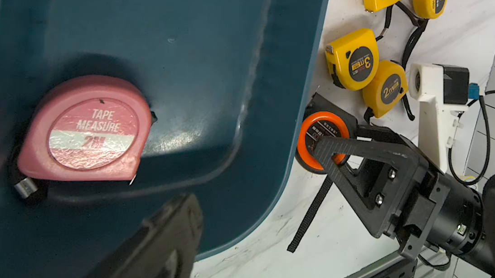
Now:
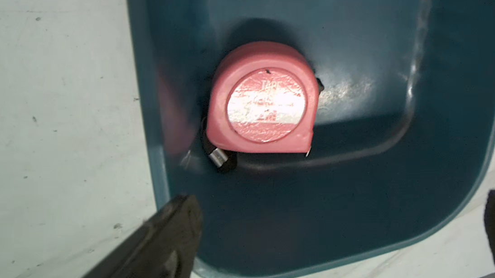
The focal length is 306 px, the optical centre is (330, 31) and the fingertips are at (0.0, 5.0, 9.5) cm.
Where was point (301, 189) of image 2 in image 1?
[117, 221]
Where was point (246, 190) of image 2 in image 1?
[53, 224]
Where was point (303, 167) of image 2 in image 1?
[124, 198]
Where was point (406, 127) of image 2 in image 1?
[232, 157]
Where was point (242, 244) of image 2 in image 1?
[43, 269]
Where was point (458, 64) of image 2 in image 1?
[274, 102]
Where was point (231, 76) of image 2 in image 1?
[60, 103]
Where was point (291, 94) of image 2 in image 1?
[122, 123]
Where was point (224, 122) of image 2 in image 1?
[42, 148]
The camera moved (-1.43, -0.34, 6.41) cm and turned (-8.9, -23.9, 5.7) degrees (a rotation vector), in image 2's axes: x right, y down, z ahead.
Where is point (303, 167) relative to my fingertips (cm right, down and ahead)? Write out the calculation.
Match in image 1: (124, 198)
Lens distortion: small
Without the rotation = (124, 198) rotated by (8.9, 23.9, -5.7) degrees = (294, 131)
Parallax in y = 131 − 167 = -36 px
Pixels from centre = 131 − 31 = 100 px
Depth = (focal length × move down − pixels from centre × move ahead) / parallax = (306 × (-0.34) − 100 × 6.41) / (-36) = (-104.04 − 641) / (-36) = -745.04 / (-36) = 20.7 cm
Right of the camera ≈ -1.8 cm
Down from the camera ≈ 8.7 cm
From the fingertips = (right, down, depth) − fingertips = (-1.8, 8.7, 20.7) − (0.0, 5.0, 9.5) = (-1.8, 3.7, 11.2) cm
Between the fingers? no
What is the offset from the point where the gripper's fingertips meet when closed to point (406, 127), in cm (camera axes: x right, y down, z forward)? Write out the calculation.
Match in image 1: (232, 157)
Lens distortion: small
Without the rotation = (232, 157) rotated by (8.9, 23.9, -5.7) degrees = (374, 103)
Parallax in x = 374 − 406 = -32 px
Pixels from centre = 374 − 330 = 44 px
Depth = (focal length × move right − pixels from centre × move ahead) / parallax = (306 × (-1.43) − 44 × 6.41) / (-32) = (-437.58 − 282.04) / (-32) = -719.62 / (-32) = 22.5 cm
Right of the camera ≈ 5.6 cm
Down from the camera ≈ 6.6 cm
From the fingertips = (right, down, depth) − fingertips = (5.6, 6.6, 22.5) − (0.0, 5.0, 9.5) = (5.6, 1.6, 13.0) cm
Between the fingers? no
